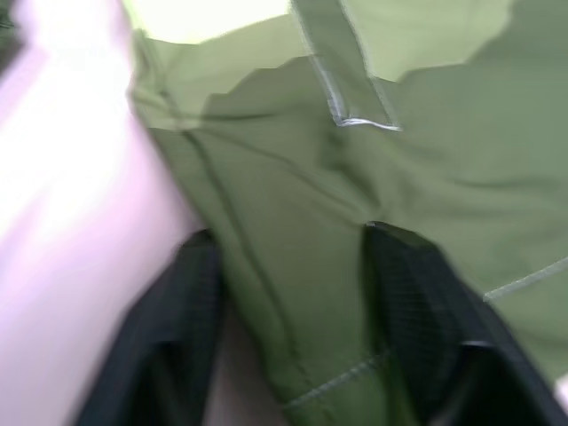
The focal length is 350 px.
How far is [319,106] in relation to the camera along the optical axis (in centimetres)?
11.3

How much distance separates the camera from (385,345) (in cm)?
8.2

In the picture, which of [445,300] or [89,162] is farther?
[89,162]

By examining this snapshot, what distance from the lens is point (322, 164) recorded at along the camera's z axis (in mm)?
105

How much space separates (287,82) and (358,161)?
0.121ft

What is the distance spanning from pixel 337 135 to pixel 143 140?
0.193 feet

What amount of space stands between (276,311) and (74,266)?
0.054m

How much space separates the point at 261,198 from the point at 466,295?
55 mm

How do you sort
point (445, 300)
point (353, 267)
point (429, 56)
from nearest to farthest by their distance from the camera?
point (445, 300)
point (353, 267)
point (429, 56)

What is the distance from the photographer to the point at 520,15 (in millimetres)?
146

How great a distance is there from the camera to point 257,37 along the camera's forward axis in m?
0.121

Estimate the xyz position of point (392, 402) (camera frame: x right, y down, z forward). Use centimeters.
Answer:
(2.5, 4.3, 7.8)

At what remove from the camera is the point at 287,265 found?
0.089m

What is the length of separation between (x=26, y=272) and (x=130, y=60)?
0.236ft

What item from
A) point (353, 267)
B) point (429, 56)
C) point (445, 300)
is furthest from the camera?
point (429, 56)

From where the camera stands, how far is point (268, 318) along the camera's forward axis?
3.31 inches

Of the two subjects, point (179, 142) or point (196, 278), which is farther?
point (179, 142)

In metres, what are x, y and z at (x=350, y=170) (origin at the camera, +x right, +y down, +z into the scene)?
(0.021, -0.012, 0.105)

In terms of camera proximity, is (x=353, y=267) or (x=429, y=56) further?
(x=429, y=56)

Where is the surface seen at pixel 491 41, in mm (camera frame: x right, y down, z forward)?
(85, -69, 140)

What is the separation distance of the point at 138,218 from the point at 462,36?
140mm

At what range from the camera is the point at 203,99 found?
0.110 m

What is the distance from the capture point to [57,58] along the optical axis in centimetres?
11.8
